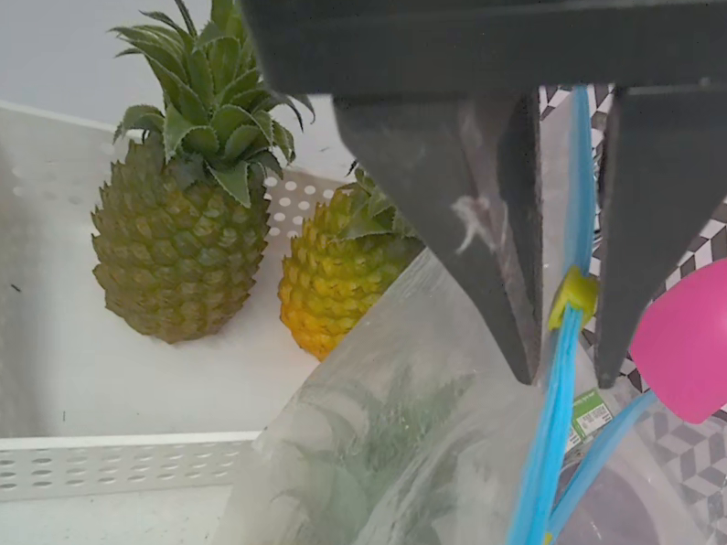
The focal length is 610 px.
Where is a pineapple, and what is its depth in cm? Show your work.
Pixel: (182, 196)
Endpoints: (126, 144), (284, 162)
Size in pixels = √((284 - 126)² + (162 - 144)²) = 159 px
True size ≈ 9.1 cm
Distance from the camera = focal length · true size / size in pixels = 610 · 9.1 / 159 = 34.9 cm
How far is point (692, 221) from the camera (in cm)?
9.2
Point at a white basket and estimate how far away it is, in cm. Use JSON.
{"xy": [66, 405], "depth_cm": 37.8}
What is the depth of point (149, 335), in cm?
42.9
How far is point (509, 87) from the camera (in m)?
0.080
